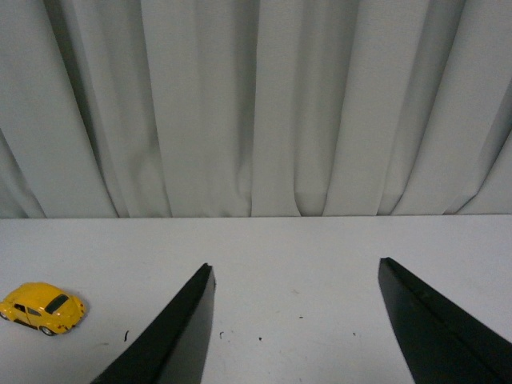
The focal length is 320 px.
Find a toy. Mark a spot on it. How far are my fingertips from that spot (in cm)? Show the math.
Where the fingertips would meet: pixel (281, 267), depth ≈ 10.0 cm
Toy: pixel (42, 306), depth ≈ 35.6 cm
Ahead = object depth - fingertip depth = 35.6 - 10.0 = 25.6 cm
Right of the fingertips ≈ -24.9 cm
Down from the fingertips ≈ 10.3 cm
Straight-line distance = √(ahead² + right² + down²) = √(25.6² + (-24.9)² + 10.3²) = 37.2 cm
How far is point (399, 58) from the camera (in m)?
0.39
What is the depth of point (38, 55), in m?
0.40
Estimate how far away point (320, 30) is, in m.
0.39
